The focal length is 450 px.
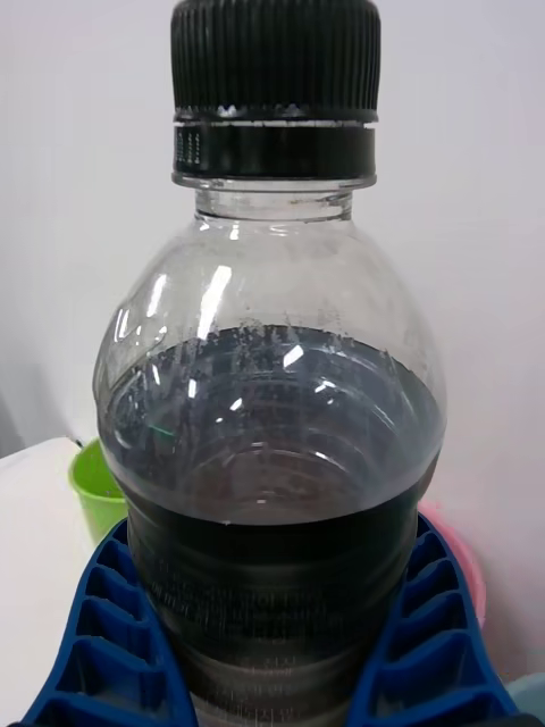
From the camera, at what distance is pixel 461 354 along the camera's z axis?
284 millimetres

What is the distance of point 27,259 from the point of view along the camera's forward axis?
0.815 meters

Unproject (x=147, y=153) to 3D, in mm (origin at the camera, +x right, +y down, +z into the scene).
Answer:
(-124, -219, 455)

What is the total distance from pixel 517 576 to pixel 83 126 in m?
0.625

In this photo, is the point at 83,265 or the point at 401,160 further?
the point at 83,265

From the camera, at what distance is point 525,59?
211 millimetres

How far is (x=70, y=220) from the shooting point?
2.081 ft

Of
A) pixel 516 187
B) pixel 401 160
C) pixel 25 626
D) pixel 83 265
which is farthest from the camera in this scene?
pixel 83 265

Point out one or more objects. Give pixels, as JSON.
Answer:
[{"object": "bottle", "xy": [273, 432]}]

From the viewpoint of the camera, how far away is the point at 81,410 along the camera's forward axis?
2.839ft

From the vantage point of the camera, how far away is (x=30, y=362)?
3.343 ft

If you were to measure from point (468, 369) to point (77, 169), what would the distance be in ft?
1.756

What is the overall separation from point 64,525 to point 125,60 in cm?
63.4

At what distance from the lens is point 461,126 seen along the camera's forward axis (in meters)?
0.241

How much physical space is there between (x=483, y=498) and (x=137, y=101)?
1.539 ft

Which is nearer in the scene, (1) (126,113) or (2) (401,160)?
(2) (401,160)

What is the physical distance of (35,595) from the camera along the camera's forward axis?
1.853ft

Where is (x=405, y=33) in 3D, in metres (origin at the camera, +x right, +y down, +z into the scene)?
(0.077, -0.185, 0.244)
